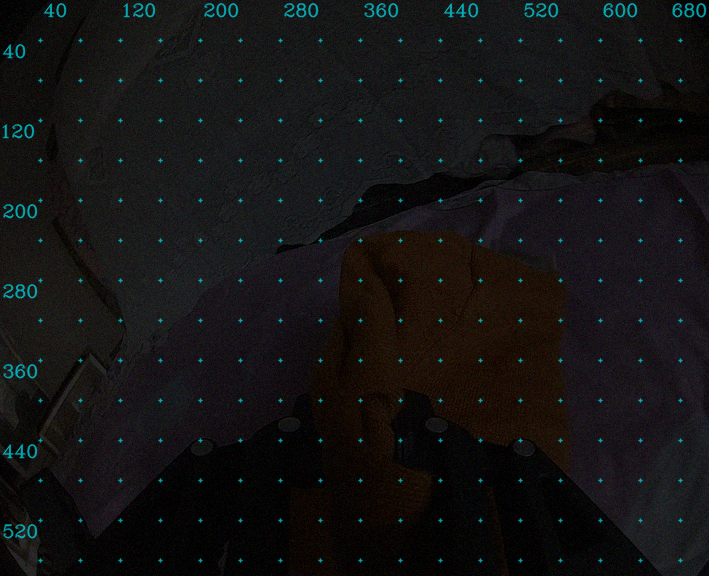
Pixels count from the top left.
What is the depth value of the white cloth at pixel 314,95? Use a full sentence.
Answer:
The white cloth at pixel 314,95 has a depth from the camera of 15.6 inches.
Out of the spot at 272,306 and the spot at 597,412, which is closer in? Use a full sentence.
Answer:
Of the spot at 597,412 and the spot at 272,306, the one nearer the lens is the spot at 597,412.
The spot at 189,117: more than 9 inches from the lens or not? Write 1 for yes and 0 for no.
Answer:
1
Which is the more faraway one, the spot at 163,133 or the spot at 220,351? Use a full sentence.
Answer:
Given the spot at 163,133 and the spot at 220,351, the farther one from the lens is the spot at 163,133.
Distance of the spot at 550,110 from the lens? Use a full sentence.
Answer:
Looking through the camera, the spot at 550,110 is about 11.1 inches away.
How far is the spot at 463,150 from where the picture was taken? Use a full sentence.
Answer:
The spot at 463,150 sits 15.0 inches from the camera.
